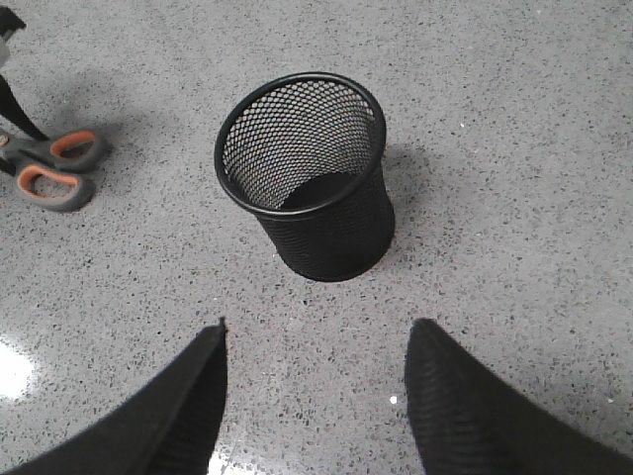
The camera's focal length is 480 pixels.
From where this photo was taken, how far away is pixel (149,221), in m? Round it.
around 0.36 m
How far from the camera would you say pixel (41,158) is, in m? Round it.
around 0.41 m
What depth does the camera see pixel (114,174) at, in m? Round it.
around 0.39 m
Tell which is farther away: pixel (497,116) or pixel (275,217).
pixel (497,116)
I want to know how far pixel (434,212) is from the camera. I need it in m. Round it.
around 0.31 m
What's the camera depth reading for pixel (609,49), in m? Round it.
around 0.34 m
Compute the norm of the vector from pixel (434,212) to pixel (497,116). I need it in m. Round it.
around 0.09 m
